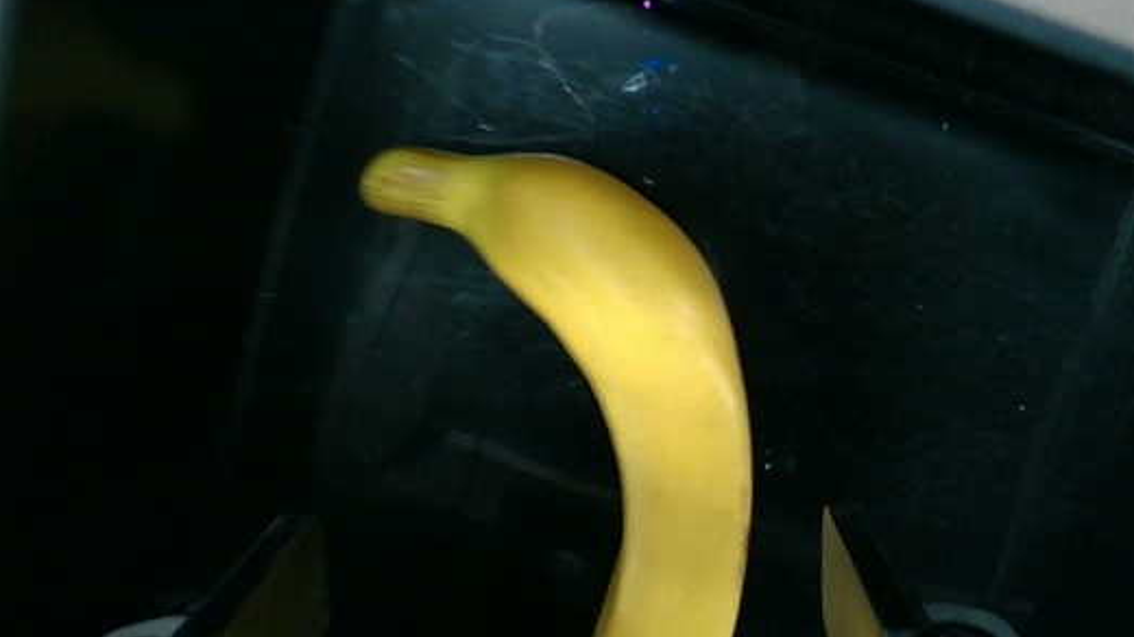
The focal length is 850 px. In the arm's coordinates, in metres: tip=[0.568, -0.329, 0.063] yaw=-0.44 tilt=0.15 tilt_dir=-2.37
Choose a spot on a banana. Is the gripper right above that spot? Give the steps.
Banana: pixel (578, 245)
Spot straight below the gripper: (596, 440)
Gap right in the picture ≈ -0.002 m
Gap up in the picture ≈ 0.047 m
Picture right, in the arm's axes = (cos(yaw), sin(yaw)) = (cos(-0.44), sin(-0.44)) = (0.905, -0.426)
Picture up, in the arm's axes = (-sin(yaw), cos(yaw)) = (0.426, 0.905)
Move = gap right × picture right + gap up × picture up = -0.002 × (0.905, -0.426) + 0.047 × (0.426, 0.905) = (0.018, 0.043) m
Goal = tip + move = (0.568, -0.329) + (0.018, 0.043) = (0.586, -0.286) m
Length of the move = √(0.018² + 0.043²) = 0.047 m
Lined up (within 0.02 m)? 0.047 ≥ 0.02, so no
